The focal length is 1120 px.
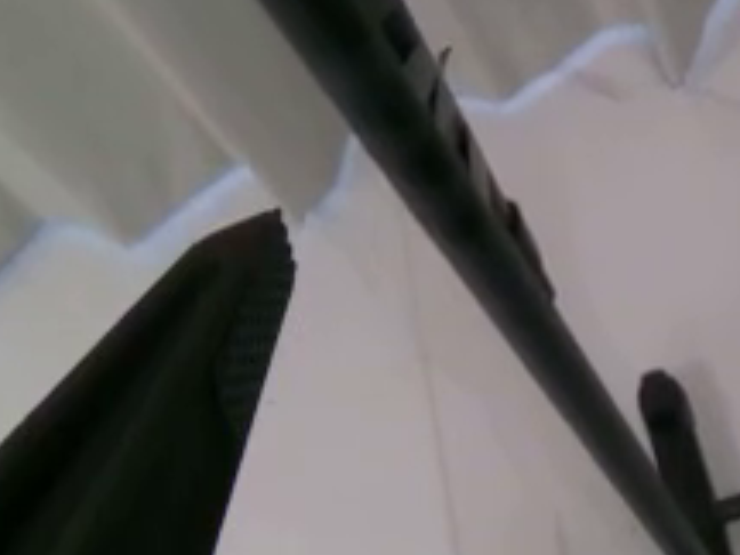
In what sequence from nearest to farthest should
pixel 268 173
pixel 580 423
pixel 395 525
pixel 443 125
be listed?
pixel 443 125, pixel 580 423, pixel 395 525, pixel 268 173

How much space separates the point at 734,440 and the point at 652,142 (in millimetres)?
323

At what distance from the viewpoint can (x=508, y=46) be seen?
1095 mm

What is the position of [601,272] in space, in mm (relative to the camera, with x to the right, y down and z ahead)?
(210, -4, 998)

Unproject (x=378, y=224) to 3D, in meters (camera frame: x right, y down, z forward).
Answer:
(0.013, -0.052, 1.127)

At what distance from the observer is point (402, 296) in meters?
1.07

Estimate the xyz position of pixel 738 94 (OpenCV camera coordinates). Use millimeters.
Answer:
(355, -179, 1035)

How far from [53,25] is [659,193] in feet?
1.81

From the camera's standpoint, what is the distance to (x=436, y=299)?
1055 millimetres

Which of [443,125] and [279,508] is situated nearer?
[443,125]

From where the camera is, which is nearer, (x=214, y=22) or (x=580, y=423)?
(x=580, y=423)

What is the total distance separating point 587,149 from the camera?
1.07 m

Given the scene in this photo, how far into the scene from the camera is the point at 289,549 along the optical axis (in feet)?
3.22

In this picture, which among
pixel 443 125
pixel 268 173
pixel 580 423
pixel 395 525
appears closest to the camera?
pixel 443 125

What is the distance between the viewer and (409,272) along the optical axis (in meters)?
1.08

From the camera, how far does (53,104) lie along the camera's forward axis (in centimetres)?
110.4

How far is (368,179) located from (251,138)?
13.0 cm

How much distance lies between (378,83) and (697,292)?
0.69m

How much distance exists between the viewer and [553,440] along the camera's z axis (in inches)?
36.57

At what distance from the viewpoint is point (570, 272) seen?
39.65 inches

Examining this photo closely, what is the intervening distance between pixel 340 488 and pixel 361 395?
0.286ft

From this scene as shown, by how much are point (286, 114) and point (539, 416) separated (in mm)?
386

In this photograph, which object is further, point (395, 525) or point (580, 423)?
point (395, 525)
